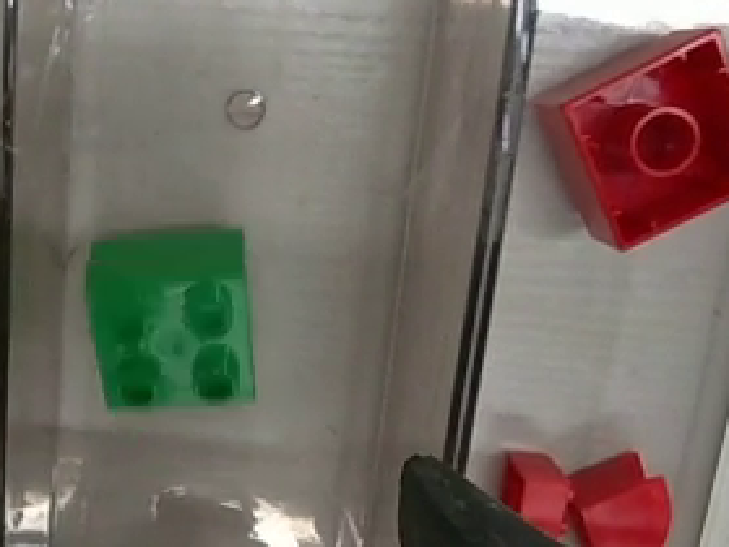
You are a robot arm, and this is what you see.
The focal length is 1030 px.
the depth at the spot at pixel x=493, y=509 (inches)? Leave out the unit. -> 4.7
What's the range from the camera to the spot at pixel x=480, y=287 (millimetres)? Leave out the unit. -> 175
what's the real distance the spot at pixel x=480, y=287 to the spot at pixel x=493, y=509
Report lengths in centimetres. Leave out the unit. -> 6.0
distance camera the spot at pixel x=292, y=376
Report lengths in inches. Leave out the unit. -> 9.2
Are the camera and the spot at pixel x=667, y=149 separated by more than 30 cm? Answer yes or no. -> no
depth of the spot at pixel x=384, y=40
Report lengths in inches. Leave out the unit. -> 8.7
